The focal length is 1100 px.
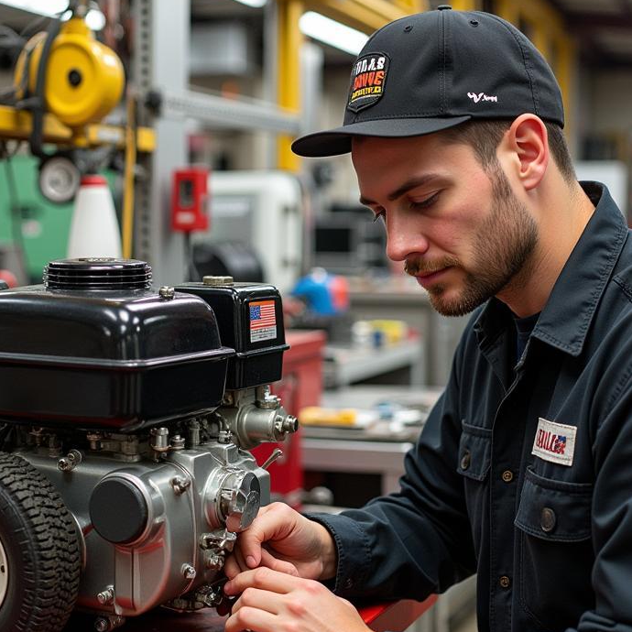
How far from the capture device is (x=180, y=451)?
1.17 metres

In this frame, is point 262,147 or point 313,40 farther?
point 262,147

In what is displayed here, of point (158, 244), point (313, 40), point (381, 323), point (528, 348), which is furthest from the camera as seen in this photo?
point (313, 40)

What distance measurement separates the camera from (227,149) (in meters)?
12.6

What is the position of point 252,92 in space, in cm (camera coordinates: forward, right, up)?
(1175, -68, 237)

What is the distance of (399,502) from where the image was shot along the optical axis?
4.91 ft

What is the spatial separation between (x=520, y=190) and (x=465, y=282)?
12 centimetres

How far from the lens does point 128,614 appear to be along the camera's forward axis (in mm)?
1106

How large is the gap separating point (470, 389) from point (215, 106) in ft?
6.03

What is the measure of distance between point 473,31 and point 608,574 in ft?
1.97

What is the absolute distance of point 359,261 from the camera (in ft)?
20.2

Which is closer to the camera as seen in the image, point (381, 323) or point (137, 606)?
point (137, 606)

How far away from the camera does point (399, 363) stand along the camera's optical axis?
14.8 ft

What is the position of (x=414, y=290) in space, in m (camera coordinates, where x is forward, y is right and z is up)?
(5.41, 0.48, 0.12)

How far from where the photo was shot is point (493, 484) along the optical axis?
4.39 feet

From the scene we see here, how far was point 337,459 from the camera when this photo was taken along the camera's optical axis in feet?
9.13

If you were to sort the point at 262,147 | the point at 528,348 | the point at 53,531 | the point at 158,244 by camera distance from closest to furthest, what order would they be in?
the point at 53,531, the point at 528,348, the point at 158,244, the point at 262,147

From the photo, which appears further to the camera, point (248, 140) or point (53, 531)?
point (248, 140)

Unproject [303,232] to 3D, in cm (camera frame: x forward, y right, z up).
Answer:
(432, -5, 33)

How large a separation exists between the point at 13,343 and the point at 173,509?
235 mm

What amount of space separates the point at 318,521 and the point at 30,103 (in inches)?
49.0

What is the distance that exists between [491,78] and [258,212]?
2879mm

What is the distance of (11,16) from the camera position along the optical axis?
374 inches
